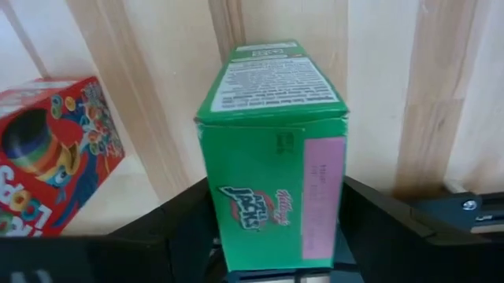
In gripper coordinates, the vertical delta from the gripper's pointing axis to the gripped green box @ [276, 157] is 2.5 centimeters up.
The camera depth at the gripped green box @ [276, 157] is 7.7 centimeters.
The off-center distance of the gripped green box @ [276, 157] from the gripper centerline is 0.4 centimeters to the left.
